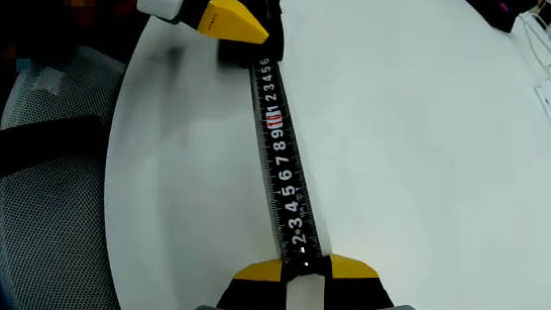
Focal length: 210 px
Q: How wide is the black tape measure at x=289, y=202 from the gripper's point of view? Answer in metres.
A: 0.022 m
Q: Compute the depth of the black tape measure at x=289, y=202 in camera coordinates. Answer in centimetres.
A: 11.9 cm
